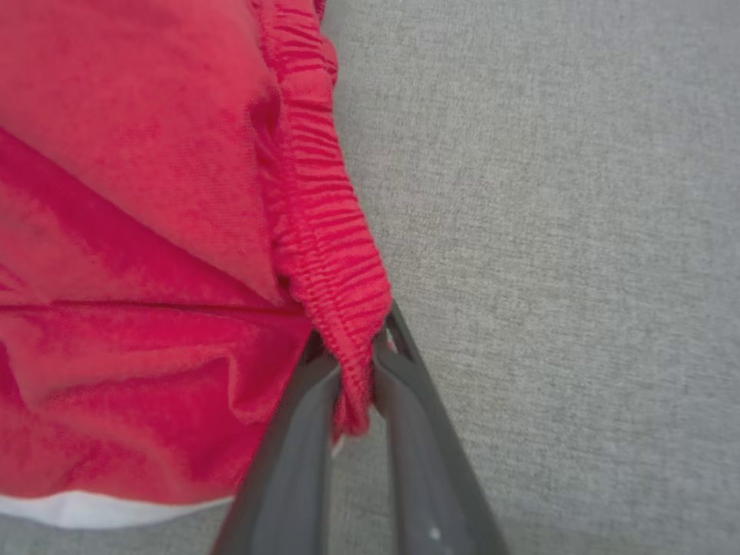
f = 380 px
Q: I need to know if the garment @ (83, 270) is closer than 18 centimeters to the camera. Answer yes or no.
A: yes
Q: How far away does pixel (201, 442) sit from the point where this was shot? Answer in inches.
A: roughly 3.8 inches
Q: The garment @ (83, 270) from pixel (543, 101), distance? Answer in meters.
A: roughly 0.168 meters
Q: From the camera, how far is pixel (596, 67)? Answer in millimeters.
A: roughly 162 millimeters
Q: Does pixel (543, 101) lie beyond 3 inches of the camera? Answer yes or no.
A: yes
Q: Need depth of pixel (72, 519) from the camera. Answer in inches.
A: roughly 3.9 inches
